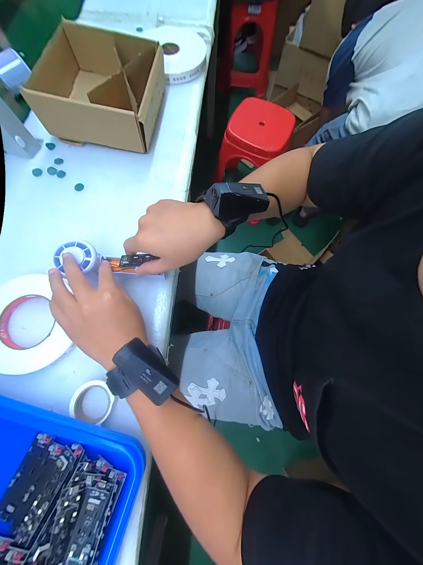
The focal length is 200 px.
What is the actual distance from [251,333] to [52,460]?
35.2cm

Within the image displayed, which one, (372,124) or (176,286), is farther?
(372,124)

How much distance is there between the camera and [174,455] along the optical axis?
0.738 feet

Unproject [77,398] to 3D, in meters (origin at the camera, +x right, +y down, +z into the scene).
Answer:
(-0.180, 0.156, 0.271)

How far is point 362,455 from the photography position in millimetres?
162

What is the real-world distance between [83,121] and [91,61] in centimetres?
19.6

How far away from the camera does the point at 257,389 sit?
0.420m

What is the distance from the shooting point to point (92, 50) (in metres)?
0.396

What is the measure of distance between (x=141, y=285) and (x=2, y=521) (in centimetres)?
31.2

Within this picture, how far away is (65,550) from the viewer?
21.8 cm

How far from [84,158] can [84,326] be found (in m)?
0.341

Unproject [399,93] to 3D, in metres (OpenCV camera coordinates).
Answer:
(0.466, -0.469, 0.499)

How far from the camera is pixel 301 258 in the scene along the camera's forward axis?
120.3 cm

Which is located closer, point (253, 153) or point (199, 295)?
point (199, 295)

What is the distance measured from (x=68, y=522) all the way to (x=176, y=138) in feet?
1.973

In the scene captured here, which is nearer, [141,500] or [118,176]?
[141,500]

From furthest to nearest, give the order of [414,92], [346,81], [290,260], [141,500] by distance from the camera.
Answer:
[290,260] → [346,81] → [414,92] → [141,500]

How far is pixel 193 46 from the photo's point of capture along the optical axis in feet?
1.646

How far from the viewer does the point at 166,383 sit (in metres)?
0.209

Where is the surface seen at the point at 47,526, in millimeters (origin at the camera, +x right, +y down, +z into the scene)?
(-175, 259, 214)

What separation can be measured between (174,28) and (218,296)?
647 millimetres

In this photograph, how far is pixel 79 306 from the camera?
0.232 meters

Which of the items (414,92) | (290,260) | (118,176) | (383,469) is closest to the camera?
(383,469)
